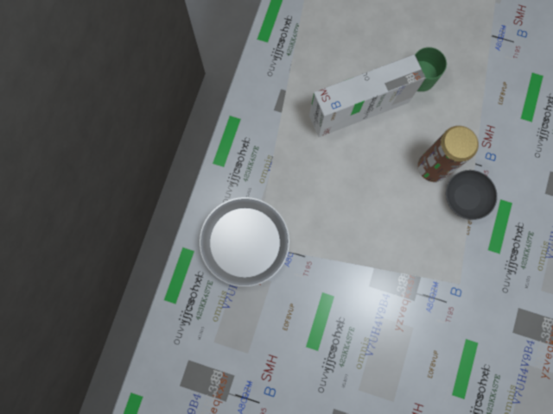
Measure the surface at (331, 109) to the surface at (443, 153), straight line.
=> roughly 17.3 centimetres
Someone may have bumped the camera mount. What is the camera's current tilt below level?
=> roughly 79°
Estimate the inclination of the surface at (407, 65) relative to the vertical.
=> roughly 90°
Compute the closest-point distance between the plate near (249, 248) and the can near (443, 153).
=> roughly 23.5 centimetres
